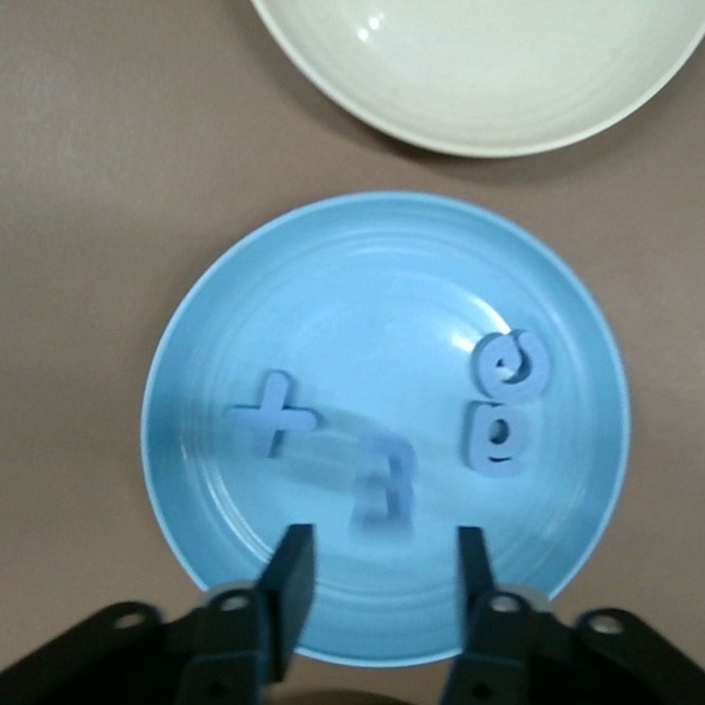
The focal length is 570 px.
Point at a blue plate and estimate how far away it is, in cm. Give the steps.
Pixel: (322, 392)
Edge pixels: (186, 295), (588, 553)
Apparent size = √((588 − 186)² + (553 − 295)²) = 478 px
Real size ≈ 19.4 cm
Depth = focal length × real size / apparent size = 570 × 19.4 / 478 = 23.1 cm
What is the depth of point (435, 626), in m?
0.250
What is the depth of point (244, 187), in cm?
23.3
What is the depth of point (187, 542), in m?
0.227
